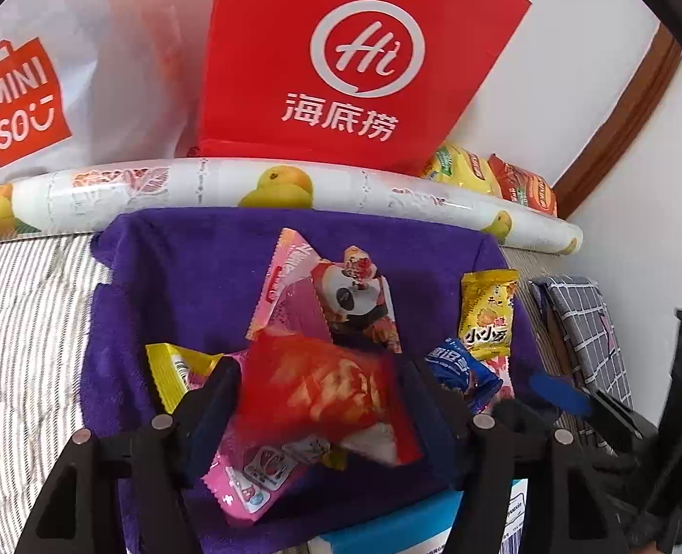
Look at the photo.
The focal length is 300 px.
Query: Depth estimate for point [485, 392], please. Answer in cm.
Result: 18.0 cm.
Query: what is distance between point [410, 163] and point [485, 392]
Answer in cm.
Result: 21.5 cm.
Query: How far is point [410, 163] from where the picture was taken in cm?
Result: 27.4 cm.
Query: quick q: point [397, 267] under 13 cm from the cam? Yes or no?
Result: No.
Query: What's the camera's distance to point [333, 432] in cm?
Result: 11.1 cm.
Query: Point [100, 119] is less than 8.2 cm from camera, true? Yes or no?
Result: No.
